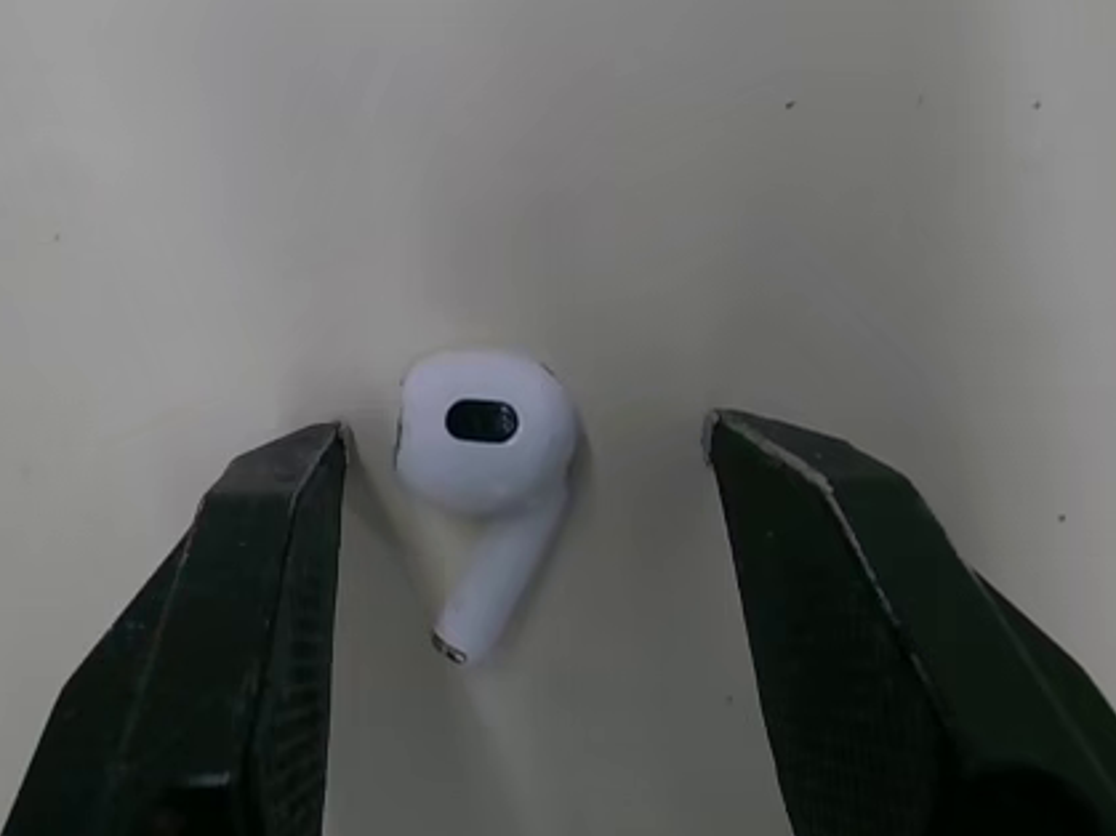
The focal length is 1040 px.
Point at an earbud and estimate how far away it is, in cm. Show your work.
Pixel: (488, 429)
Endpoints: (463, 662), (496, 352)
Size in the image = √((496 - 463)² + (662 - 352)²) = 312 px
True size ≈ 3.3 cm
Depth = focal length × true size / size in the image = 1040 × 3.3 / 312 = 11.0 cm
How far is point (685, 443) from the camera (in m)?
0.11
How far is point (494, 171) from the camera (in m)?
0.11
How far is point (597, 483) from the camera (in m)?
0.11
